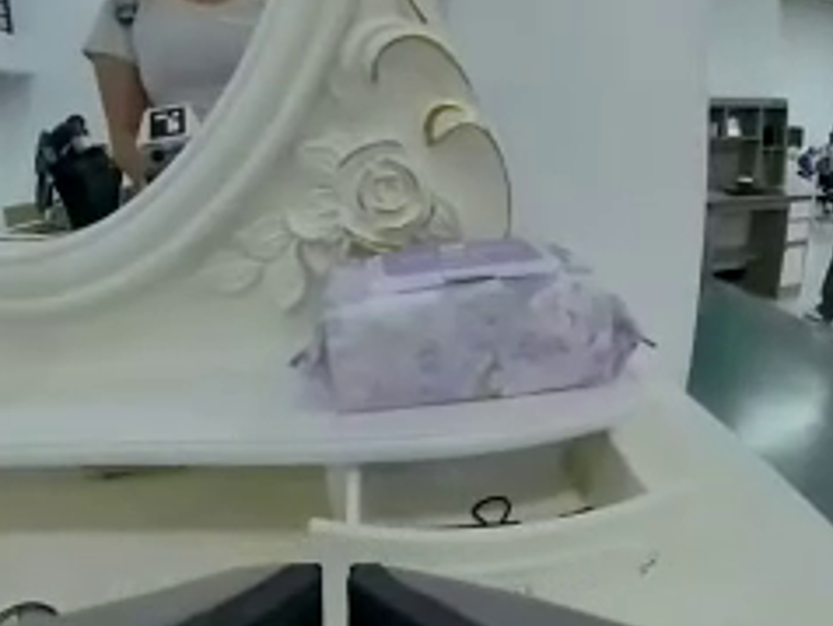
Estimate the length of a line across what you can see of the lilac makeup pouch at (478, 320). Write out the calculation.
Real span ≈ 15.2 cm
Opposite edges: (317, 335), (624, 307)
Apparent span = √((624 − 317)² + (335 − 307)²) = 308 px
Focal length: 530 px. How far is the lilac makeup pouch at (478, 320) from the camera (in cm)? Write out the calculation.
Distance = focal length × real span / apparent span = 530 × 15.2 / 308 = 26.2 cm
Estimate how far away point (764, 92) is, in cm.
299.0
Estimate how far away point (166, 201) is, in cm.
32.2
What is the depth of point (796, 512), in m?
0.255
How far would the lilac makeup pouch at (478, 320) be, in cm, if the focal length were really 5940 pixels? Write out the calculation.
Distance = focal length × real span / apparent span = 5940 × 15.2 / 308 = 293.1 cm
